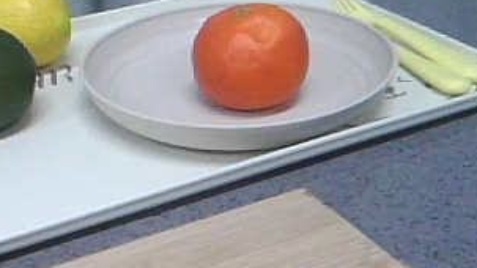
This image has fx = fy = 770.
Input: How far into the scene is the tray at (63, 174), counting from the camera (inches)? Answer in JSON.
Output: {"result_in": 17.1}
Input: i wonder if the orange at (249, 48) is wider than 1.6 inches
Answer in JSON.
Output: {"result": true}
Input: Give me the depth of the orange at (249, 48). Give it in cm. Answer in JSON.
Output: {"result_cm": 44.0}
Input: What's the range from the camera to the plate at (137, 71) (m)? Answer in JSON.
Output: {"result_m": 0.542}
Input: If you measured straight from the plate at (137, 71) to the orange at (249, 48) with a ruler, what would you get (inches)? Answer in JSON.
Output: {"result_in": 4.8}
